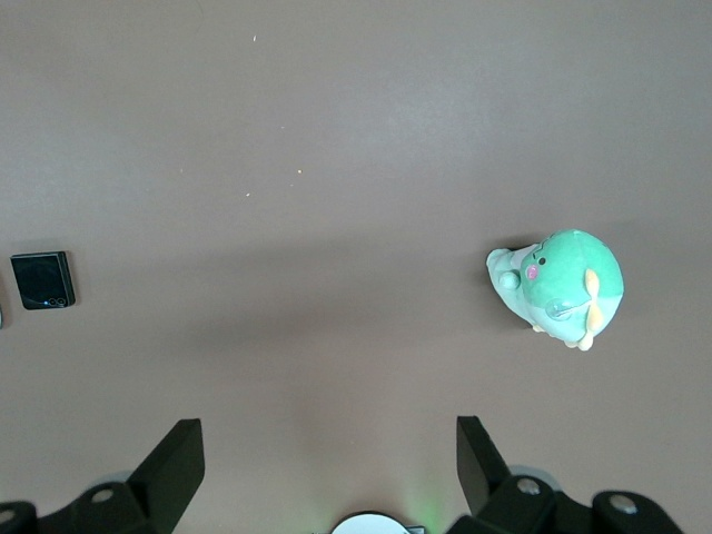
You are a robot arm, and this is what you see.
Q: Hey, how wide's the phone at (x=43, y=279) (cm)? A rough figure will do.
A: 8
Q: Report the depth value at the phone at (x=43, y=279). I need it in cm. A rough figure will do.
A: 62
